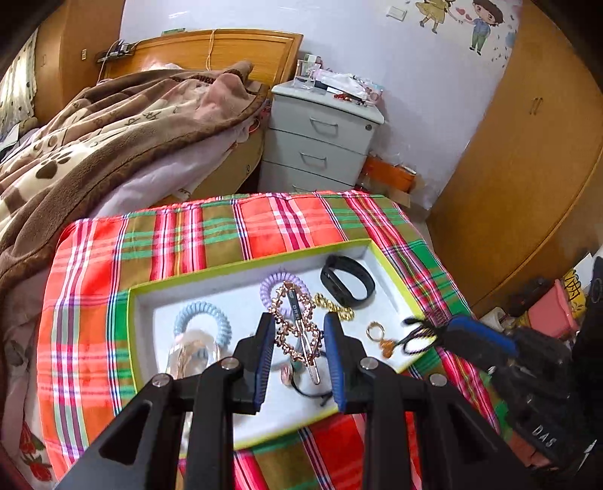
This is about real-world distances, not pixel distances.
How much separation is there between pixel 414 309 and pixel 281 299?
0.170 m

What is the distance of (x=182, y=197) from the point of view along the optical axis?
48.6 cm

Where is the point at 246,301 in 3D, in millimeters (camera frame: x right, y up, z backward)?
(-52, -42, -225)

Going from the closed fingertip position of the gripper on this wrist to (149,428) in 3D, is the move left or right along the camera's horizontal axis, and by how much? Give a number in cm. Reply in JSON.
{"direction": "left", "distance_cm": 4.2}

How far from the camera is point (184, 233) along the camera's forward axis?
0.257m

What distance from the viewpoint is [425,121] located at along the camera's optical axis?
3.099 feet

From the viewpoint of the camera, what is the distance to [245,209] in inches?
11.97

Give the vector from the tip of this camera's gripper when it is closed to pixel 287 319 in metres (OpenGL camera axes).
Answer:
(-0.006, -0.001, -0.004)

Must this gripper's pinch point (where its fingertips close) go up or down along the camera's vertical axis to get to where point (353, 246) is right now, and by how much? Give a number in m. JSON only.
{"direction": "up", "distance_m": 0.050}

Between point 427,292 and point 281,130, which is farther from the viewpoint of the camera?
point 281,130

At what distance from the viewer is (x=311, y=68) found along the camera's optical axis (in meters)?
0.656

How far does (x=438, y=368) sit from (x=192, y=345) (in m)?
0.263

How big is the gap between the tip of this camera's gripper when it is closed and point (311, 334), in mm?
12

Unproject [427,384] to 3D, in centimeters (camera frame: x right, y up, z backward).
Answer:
(4.4, -4.3, -6.2)

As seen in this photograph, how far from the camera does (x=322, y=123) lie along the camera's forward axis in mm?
710

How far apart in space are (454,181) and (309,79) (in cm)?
98.4

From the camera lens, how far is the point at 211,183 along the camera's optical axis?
1.966ft

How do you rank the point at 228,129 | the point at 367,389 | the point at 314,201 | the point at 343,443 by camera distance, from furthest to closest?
the point at 228,129
the point at 314,201
the point at 343,443
the point at 367,389

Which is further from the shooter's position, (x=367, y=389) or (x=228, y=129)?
(x=228, y=129)

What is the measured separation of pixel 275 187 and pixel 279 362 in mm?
841

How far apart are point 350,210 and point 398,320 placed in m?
0.191

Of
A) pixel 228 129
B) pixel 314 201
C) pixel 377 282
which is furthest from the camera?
pixel 228 129

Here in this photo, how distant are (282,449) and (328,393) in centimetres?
6.6

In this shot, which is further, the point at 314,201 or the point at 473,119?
the point at 473,119

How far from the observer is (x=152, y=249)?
233mm

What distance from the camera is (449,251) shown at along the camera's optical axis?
1037 mm

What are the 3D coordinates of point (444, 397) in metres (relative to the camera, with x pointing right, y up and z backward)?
(0.047, -0.045, -0.054)
